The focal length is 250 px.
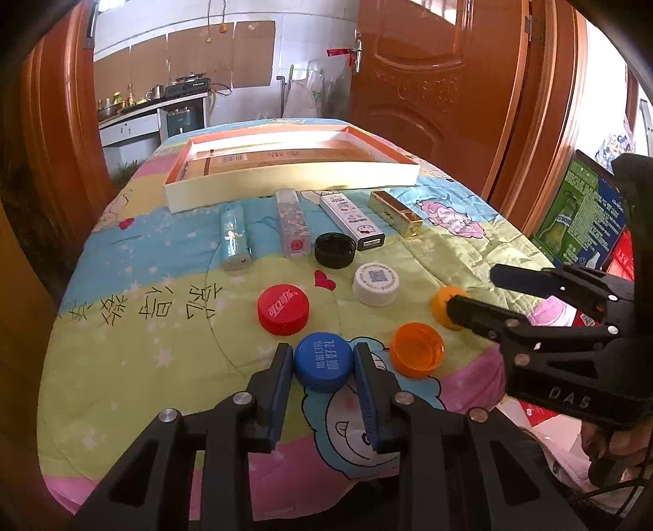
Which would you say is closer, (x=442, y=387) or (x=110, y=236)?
(x=442, y=387)

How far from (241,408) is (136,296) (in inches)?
5.09

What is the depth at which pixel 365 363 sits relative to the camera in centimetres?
10.1

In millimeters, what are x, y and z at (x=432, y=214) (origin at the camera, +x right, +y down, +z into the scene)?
(122, -80, 255)

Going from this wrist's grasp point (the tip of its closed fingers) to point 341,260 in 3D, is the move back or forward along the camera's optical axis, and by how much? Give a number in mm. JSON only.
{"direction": "forward", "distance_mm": 43}

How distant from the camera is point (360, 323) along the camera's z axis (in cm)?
14.8

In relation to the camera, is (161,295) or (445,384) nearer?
(445,384)

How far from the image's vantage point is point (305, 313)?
5.44 inches

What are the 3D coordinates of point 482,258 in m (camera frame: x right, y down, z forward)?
(0.154, -0.026, 0.208)

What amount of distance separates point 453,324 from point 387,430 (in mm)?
103

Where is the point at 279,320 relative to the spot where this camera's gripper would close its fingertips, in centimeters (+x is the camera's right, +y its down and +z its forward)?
(-2.4, -1.6, 0.1)

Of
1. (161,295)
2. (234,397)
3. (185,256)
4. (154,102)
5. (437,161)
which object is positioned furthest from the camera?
(154,102)

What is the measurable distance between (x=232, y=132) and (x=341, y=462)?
1.538ft

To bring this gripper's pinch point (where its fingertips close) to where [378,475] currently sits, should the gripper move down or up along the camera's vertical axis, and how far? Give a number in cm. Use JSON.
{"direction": "down", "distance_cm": 5.2}

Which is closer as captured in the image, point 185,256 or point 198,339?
point 198,339

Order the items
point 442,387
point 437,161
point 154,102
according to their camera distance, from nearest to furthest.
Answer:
point 442,387, point 437,161, point 154,102

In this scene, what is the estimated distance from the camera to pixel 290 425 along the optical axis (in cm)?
10.3

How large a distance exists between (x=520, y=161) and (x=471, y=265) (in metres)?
0.52

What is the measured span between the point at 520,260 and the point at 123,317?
0.37 meters

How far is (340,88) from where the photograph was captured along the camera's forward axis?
1.36m

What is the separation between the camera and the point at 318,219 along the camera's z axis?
0.722 ft

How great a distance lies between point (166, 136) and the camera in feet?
4.14

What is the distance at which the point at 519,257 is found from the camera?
8.70 inches

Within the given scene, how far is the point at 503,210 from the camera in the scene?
21.06 inches

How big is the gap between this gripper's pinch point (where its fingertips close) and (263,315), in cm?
3.8

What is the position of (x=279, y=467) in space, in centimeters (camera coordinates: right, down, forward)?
(-2.0, 8.1, 8.8)

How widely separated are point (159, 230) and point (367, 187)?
232 mm
